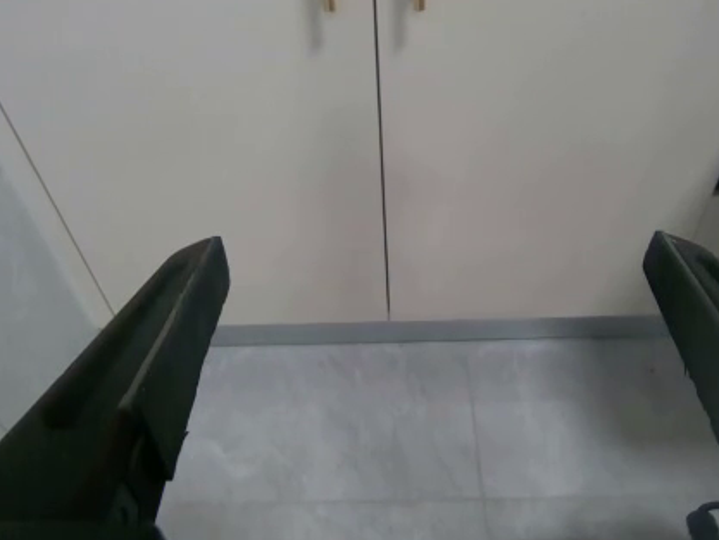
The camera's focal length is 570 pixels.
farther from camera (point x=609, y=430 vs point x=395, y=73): point x=609, y=430
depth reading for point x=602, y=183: 69.1 cm
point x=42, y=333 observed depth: 76.6 cm
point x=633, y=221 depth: 73.5 cm
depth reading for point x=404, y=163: 67.9 cm
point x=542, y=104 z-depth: 61.9 cm
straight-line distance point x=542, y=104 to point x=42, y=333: 69.4 cm
